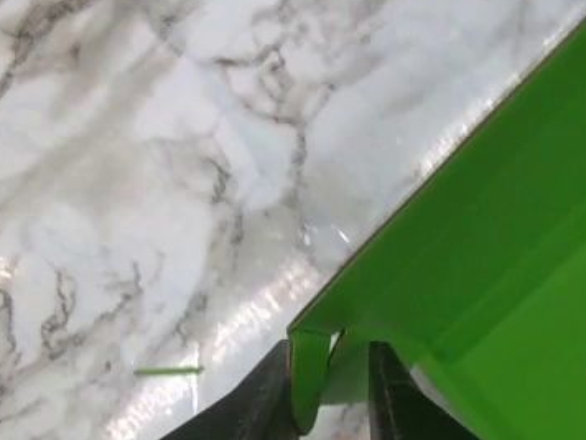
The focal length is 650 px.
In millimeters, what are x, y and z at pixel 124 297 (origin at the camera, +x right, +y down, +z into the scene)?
(-68, 32, 267)

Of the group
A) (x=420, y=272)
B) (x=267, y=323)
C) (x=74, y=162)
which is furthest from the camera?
(x=74, y=162)

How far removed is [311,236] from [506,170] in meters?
0.124

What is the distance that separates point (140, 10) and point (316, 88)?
8.2 cm

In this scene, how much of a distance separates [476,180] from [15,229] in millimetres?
208

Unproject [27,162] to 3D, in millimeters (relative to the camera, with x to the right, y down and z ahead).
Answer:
(-109, -23, 282)

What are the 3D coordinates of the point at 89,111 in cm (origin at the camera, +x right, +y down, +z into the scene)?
(-8.3, -4.4, 28.0)

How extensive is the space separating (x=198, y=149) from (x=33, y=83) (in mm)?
76

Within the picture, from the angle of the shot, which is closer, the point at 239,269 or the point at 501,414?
the point at 501,414

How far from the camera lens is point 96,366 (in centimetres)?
26.5

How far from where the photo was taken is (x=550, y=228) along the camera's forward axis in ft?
0.579

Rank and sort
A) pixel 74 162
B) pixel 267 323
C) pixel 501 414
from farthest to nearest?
pixel 74 162 > pixel 267 323 > pixel 501 414

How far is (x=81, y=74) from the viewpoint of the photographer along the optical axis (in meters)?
0.283

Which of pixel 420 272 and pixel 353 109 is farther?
pixel 353 109

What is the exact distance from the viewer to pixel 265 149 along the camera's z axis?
266 millimetres

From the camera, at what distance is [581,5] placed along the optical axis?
10.00 inches

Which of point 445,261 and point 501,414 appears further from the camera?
point 501,414

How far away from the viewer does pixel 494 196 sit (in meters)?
0.147

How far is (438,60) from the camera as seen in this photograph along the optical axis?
26.0 centimetres

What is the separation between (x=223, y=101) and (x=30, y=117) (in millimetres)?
82

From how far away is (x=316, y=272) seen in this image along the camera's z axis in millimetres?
256

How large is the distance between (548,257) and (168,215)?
15.2cm

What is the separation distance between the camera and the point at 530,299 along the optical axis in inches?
7.44
